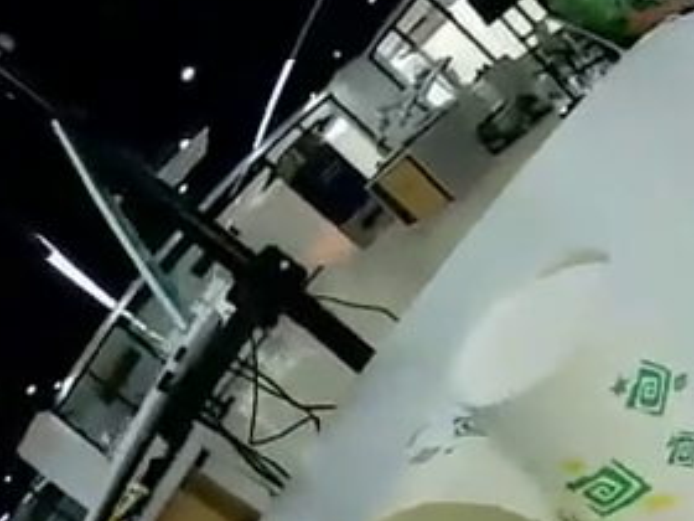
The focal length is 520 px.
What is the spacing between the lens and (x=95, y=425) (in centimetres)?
582.3

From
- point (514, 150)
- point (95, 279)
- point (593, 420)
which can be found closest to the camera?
point (593, 420)

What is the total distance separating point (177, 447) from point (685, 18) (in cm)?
203.1

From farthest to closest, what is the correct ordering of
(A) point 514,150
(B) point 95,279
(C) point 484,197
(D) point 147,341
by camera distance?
(D) point 147,341
(B) point 95,279
(A) point 514,150
(C) point 484,197

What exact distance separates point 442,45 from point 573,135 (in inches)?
216.07

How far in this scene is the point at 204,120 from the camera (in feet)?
17.29

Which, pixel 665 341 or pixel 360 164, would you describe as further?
pixel 360 164

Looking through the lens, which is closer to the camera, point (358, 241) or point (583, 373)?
point (583, 373)

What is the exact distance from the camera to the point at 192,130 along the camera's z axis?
205.52 inches

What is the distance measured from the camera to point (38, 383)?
17.755 feet

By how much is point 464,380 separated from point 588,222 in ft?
0.93

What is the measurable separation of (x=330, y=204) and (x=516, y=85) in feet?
8.07

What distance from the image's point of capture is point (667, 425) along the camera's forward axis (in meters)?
0.10

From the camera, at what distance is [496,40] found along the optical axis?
507.2 centimetres

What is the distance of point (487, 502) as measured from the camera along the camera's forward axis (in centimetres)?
12.5

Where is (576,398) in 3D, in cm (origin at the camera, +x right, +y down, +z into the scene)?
(5.0, 2.9, 10.4)

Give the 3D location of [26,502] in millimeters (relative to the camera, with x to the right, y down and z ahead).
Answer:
(-4443, 2663, 5439)

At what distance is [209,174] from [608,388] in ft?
20.62

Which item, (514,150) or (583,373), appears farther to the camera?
(514,150)

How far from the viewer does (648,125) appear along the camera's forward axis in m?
0.43

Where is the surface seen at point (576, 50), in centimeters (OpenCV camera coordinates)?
(195.8, -211.9, 433.5)

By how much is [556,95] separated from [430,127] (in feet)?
4.46

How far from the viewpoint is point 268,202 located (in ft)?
19.94
